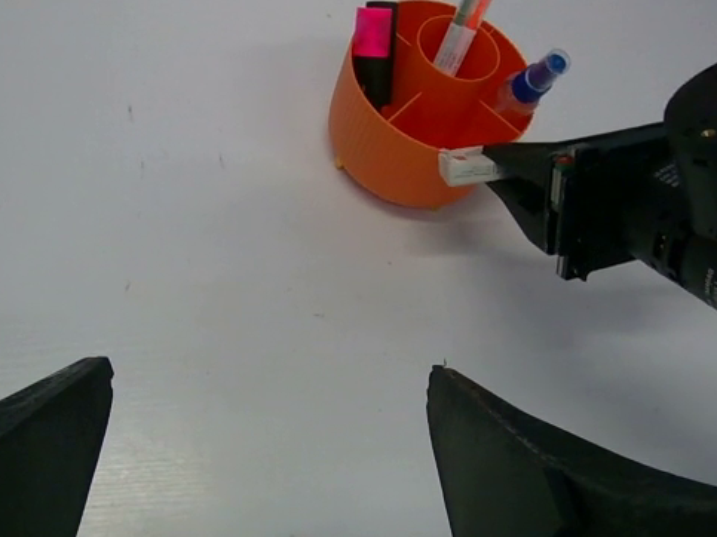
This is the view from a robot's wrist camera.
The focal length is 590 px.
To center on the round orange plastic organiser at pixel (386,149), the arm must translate right.
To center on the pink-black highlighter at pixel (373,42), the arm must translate right.
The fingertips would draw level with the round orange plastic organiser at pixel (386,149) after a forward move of 272 millimetres.
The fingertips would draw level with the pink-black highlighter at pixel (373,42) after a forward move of 329 millimetres.
